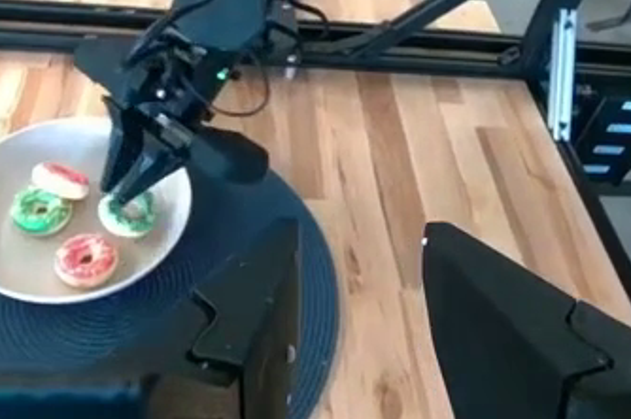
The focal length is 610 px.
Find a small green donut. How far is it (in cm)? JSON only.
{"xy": [40, 212], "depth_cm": 52.4}
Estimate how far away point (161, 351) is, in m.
0.061
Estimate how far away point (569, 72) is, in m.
0.745
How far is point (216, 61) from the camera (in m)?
0.471
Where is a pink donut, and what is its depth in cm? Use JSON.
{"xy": [85, 255], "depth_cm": 50.1}
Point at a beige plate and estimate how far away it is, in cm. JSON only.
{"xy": [6, 255], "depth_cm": 50.7}
